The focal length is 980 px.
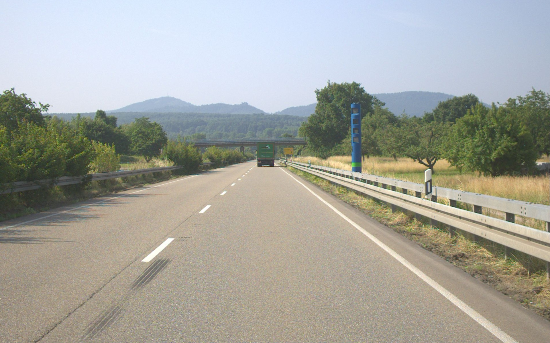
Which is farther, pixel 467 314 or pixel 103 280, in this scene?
pixel 103 280

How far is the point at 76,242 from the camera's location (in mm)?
16960

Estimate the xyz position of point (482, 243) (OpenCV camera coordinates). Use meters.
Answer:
(3.26, 1.17, 15.26)

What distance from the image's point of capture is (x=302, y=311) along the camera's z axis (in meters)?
9.61

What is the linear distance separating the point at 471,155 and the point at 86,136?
38.4 meters

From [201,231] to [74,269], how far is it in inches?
256

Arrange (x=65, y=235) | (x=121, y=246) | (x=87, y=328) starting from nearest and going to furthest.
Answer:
(x=87, y=328) < (x=121, y=246) < (x=65, y=235)

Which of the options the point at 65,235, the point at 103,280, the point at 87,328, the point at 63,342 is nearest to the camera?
the point at 63,342

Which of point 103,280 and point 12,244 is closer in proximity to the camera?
point 103,280

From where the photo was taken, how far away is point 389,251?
15.7 metres

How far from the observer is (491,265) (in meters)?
14.7

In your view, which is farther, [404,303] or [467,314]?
[404,303]

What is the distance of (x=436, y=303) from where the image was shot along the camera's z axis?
10.2 m

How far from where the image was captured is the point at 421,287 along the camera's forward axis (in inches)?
454

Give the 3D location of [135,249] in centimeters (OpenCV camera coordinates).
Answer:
(-221, 131, 1580)

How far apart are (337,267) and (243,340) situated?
216 inches

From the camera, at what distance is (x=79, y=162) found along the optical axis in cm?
3595

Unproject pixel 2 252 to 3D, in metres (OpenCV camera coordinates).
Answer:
(-4.16, 1.30, 15.10)

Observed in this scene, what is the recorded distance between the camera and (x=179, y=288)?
11.2 m

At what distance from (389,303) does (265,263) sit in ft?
12.6

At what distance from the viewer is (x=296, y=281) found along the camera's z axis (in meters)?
11.9

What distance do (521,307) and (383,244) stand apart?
7.00 m

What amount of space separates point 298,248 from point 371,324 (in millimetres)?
7348
